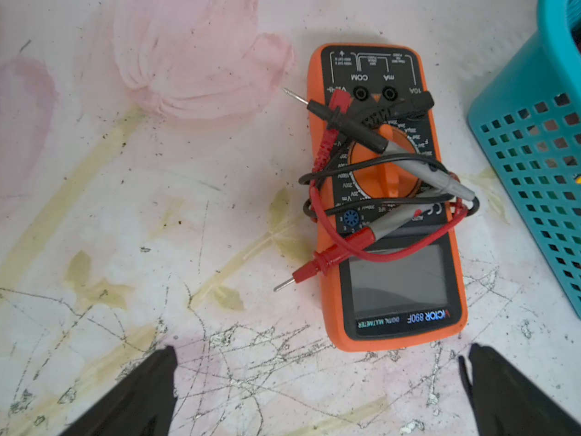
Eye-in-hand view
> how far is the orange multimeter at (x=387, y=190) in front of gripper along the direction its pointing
The orange multimeter at (x=387, y=190) lies ahead of the gripper tips, along the gripper axis, by 9.2 centimeters.
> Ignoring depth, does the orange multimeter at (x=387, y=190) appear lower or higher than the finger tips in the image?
In the image, the orange multimeter at (x=387, y=190) appears higher than the finger tips.
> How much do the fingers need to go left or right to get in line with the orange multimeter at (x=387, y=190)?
The sideways correction needed to align the end effector with the orange multimeter at (x=387, y=190) is 3.6 centimeters to the right.
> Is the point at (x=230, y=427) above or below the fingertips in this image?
The point at (x=230, y=427) appears below the fingertips in the image.
